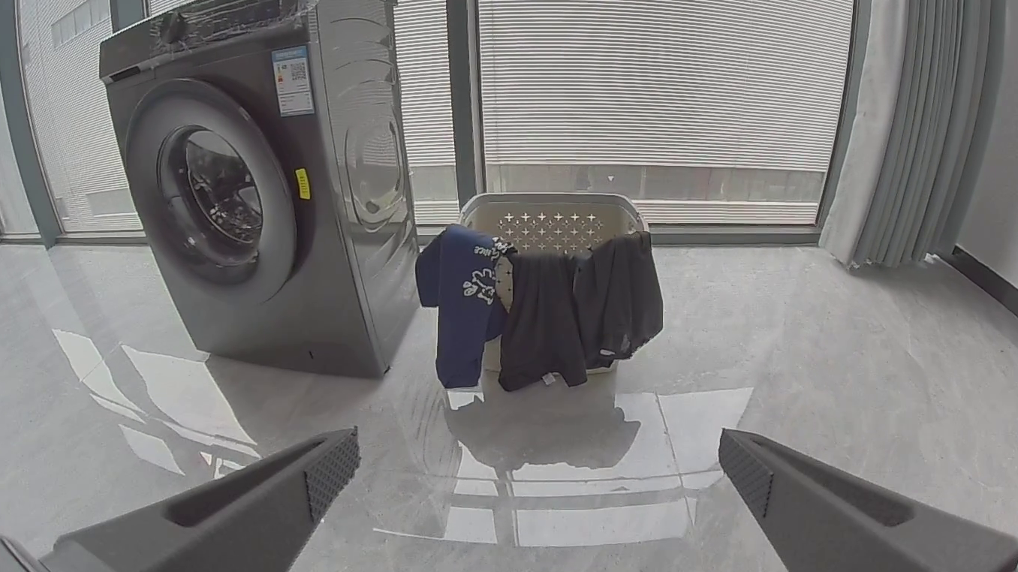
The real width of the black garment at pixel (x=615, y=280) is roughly 16.5 centimeters.
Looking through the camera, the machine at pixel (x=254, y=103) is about 56.7 centimeters away.
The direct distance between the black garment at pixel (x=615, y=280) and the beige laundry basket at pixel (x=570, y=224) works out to 28.7 centimeters.
